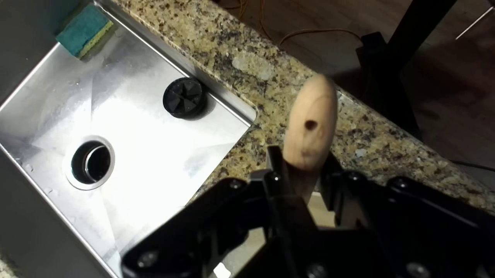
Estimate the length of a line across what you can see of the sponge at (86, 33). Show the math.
Actual span: about 7.5 cm
Edges: (72, 19), (96, 42)
Span in pixels = sqrt((96 - 72)^2 + (42 - 19)^2) = 33 px
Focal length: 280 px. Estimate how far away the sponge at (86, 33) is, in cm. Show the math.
Distance = focal length * actual span / span in pixels = 280 * 7.5 / 33 = 63.6 cm
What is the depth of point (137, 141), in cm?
57.9
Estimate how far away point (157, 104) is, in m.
0.586
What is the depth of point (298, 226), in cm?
9.0
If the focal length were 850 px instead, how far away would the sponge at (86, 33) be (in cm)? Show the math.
Distance = focal length * actual span / span in pixels = 850 * 7.5 / 33 = 193.2 cm
